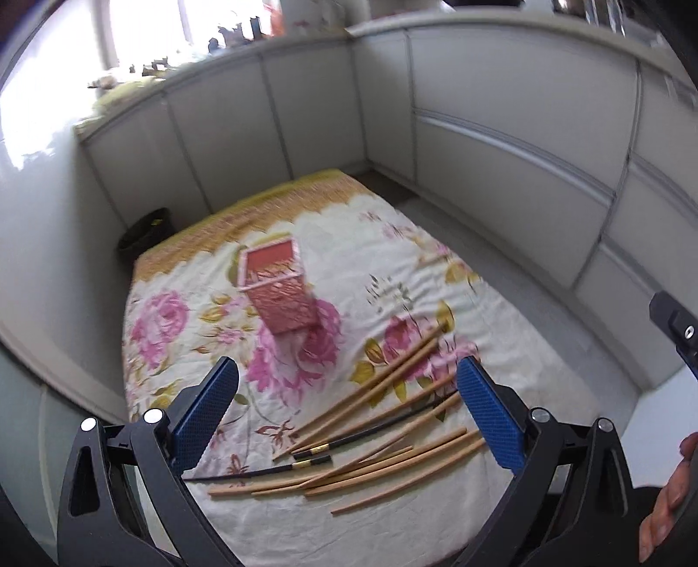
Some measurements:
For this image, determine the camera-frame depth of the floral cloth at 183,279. Around 47.0 cm
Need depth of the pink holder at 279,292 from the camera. Around 30.9 cm
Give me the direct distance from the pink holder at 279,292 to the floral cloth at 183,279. Around 30.0 cm
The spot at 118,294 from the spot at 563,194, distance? Around 135.5 cm
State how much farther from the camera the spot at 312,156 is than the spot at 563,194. Around 68.2 cm
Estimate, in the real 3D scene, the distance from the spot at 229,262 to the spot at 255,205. Around 20.2 cm
